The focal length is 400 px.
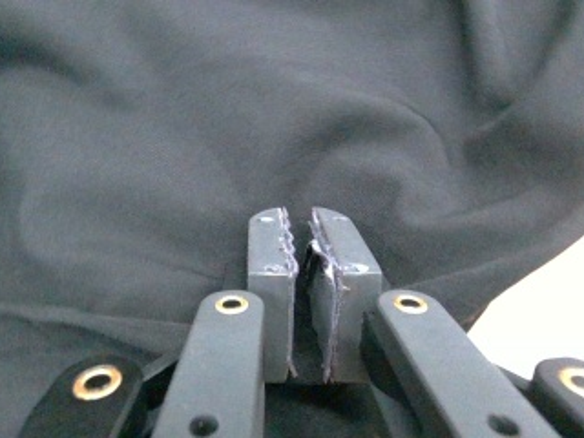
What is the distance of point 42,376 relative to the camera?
0.286 feet

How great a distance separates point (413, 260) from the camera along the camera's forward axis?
10.4 centimetres

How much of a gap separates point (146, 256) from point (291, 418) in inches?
2.07

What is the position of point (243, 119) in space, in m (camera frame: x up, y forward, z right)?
(0.030, 0.117, -0.015)

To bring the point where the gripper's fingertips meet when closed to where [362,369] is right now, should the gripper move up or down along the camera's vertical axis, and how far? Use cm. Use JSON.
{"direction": "down", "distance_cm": 2.4}

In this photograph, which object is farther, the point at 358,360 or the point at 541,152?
the point at 541,152

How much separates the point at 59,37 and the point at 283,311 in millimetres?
111

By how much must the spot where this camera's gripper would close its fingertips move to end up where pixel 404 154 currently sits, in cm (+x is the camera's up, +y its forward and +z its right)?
(2.6, 0.9, 3.3)

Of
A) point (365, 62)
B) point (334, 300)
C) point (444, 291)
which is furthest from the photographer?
point (365, 62)

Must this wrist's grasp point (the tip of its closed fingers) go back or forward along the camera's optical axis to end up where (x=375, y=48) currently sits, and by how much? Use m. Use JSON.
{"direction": "forward", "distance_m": 0.026}

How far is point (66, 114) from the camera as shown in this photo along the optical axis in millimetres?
118

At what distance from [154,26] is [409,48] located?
8.7cm

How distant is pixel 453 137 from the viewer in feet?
0.420

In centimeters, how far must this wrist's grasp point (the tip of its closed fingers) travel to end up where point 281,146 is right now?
2.8

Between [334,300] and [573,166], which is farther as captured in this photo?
[573,166]

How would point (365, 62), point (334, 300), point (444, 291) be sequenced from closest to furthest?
point (334, 300) → point (444, 291) → point (365, 62)

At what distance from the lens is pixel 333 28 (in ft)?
0.455

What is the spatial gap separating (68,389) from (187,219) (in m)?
0.058

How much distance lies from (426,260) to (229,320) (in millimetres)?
59

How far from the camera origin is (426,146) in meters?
0.125

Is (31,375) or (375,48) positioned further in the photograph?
(375,48)

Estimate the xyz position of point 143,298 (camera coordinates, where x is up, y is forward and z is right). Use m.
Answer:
(-0.019, 0.095, -0.036)

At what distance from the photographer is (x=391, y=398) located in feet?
0.219

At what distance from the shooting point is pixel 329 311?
3.15 inches

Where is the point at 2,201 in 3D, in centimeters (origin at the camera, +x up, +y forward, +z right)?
(0.5, 10.8, -8.3)

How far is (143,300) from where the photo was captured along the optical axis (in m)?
0.095

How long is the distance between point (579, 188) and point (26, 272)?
0.148 metres
